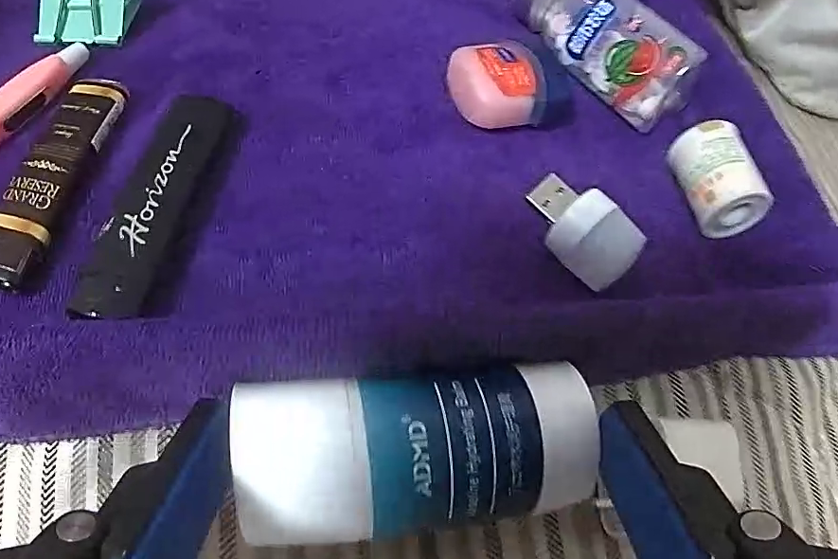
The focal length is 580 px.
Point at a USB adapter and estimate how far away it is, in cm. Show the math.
Location: (583, 227)
Edges: (554, 255), (610, 200)
Span in pixels = √((610 - 554)² + (255 - 200)²) = 78 px
Real span ≈ 2.2 cm
Depth = focal length × real span / span in pixels = 580 × 2.2 / 78 = 16.4 cm
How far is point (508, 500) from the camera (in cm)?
10.9
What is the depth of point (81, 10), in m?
0.183
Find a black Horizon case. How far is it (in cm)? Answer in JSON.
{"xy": [157, 202], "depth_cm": 14.5}
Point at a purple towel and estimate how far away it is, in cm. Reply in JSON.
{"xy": [334, 318], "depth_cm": 11.4}
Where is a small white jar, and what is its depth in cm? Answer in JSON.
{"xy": [717, 176], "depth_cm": 17.2}
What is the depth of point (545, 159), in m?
0.192
